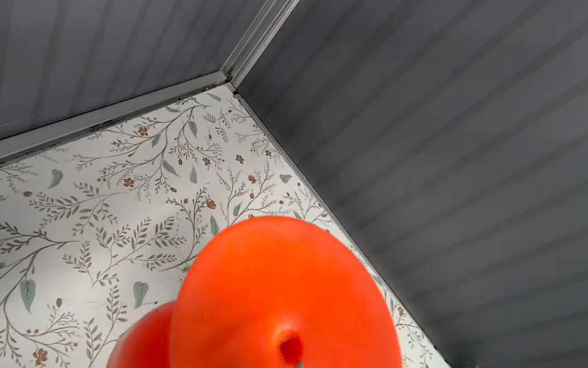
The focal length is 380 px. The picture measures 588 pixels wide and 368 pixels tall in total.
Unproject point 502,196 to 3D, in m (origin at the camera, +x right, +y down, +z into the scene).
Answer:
(0.321, 0.018, 0.662)

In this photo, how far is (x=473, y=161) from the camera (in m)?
0.663

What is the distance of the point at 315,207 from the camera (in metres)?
0.719

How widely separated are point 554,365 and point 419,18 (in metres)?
0.591

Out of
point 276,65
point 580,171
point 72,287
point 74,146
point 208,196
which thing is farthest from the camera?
point 276,65

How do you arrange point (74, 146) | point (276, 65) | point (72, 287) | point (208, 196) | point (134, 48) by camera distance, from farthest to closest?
point (276, 65) > point (208, 196) > point (134, 48) > point (74, 146) > point (72, 287)

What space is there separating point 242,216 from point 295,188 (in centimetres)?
15.1

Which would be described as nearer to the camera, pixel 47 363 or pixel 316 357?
pixel 316 357

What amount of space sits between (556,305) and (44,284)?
0.755 metres

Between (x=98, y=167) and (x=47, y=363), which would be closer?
(x=47, y=363)

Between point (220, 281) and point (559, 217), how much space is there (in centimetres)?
66.8

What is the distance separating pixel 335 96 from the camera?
0.727 meters

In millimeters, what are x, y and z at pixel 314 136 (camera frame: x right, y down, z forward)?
(35, -90, 777)

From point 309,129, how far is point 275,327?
683 mm

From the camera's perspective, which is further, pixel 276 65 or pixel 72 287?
pixel 276 65

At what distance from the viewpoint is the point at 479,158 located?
0.655 m

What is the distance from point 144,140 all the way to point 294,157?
1.180ft

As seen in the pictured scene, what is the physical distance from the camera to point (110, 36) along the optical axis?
1.411ft

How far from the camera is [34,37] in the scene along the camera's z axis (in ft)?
1.115

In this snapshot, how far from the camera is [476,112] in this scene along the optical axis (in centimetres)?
63.3

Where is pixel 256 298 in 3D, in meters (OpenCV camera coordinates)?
(-0.012, 0.032, 0.112)

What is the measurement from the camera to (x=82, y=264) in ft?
1.296

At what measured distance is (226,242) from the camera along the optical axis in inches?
4.55
